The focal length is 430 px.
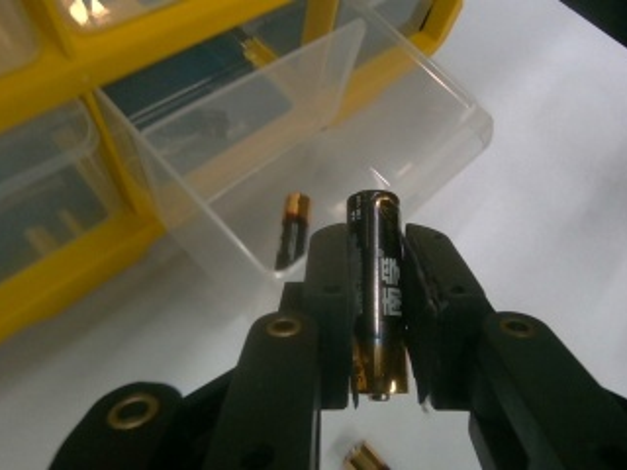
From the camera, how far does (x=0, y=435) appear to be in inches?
7.26

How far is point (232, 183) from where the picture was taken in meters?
0.221

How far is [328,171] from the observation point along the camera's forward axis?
0.887 feet

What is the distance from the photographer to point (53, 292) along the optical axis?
0.192 metres

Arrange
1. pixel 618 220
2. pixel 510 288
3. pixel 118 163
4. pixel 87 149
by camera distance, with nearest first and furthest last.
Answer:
pixel 87 149 → pixel 118 163 → pixel 510 288 → pixel 618 220

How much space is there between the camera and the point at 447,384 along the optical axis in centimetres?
7.2

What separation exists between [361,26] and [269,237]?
12.0 centimetres

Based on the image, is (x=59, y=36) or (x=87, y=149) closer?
(x=59, y=36)

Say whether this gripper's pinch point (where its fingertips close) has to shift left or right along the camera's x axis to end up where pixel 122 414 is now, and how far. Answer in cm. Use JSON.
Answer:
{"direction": "left", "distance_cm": 4.2}

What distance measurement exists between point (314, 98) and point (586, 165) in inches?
9.14

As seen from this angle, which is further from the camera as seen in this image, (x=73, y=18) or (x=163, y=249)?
(x=163, y=249)

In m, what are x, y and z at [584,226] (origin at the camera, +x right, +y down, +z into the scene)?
(0.191, -0.006, 0.288)

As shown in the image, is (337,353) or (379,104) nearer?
(337,353)

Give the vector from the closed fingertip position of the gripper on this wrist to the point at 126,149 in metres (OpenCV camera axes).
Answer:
(-0.082, -0.038, 0.043)

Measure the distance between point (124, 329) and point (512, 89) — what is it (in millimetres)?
327

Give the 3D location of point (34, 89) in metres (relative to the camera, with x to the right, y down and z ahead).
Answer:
(-0.079, -0.042, 0.124)

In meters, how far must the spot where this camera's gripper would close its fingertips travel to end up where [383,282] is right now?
0.025

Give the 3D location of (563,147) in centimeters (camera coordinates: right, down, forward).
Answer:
(19.3, -6.7, 31.7)

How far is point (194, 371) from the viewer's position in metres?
0.208

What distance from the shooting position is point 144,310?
0.216m

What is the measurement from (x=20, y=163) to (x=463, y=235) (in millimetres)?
230

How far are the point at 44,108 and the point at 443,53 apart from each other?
11.88 inches

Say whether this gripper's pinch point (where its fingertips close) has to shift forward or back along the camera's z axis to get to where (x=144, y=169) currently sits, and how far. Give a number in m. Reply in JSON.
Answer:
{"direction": "forward", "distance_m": 0.043}

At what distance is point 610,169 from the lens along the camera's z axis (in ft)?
1.033

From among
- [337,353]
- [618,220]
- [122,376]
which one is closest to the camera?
[337,353]

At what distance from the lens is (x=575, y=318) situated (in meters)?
0.255

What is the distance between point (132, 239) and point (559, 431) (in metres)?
0.198
